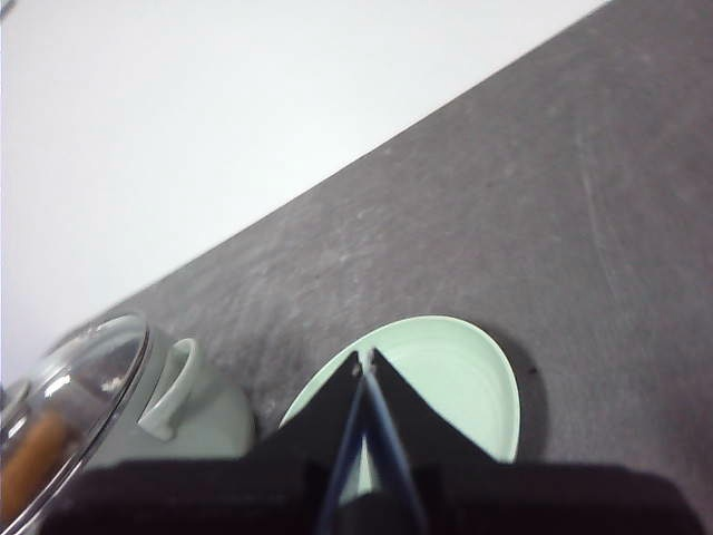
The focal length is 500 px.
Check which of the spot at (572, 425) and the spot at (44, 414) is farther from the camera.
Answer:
The spot at (44, 414)
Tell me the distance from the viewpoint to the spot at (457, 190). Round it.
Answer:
About 55 cm
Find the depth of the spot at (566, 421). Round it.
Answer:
About 29 cm
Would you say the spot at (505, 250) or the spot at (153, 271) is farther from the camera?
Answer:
The spot at (153, 271)
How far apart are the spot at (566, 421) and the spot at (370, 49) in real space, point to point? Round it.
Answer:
About 60 cm
